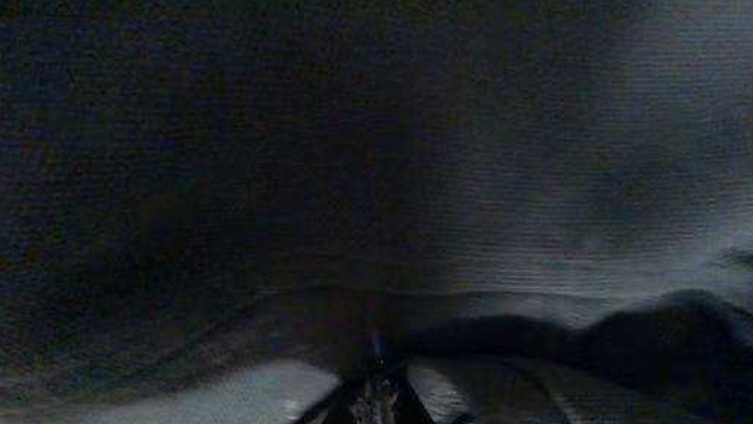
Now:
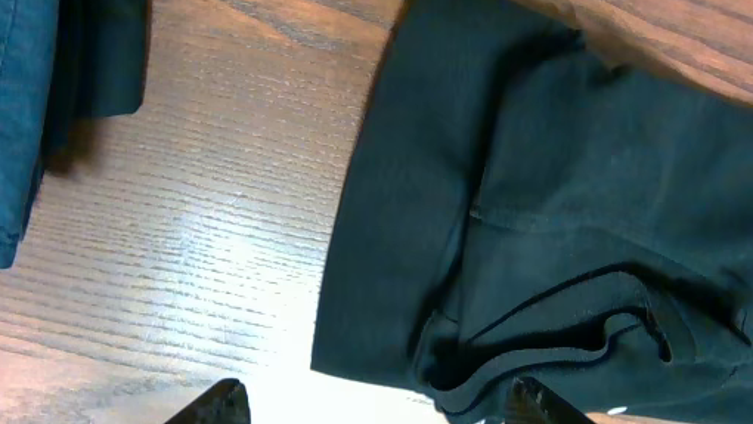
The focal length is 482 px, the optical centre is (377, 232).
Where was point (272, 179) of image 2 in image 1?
out of view
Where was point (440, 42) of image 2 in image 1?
out of view
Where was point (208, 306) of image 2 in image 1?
out of view
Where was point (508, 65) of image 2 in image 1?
out of view
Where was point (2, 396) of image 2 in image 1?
out of view
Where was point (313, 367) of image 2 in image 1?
out of view
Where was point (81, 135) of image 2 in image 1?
out of view
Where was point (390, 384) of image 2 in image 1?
out of view
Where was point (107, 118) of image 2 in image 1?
out of view
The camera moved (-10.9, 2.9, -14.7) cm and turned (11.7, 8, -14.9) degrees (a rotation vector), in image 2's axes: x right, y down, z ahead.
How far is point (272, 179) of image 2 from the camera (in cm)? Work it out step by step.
Match in image 1: out of view, so can't triangulate
Estimated depth ≈ 23.9 cm
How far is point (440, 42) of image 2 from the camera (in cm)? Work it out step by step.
Match in image 1: out of view, so can't triangulate
Estimated depth ≈ 22.8 cm
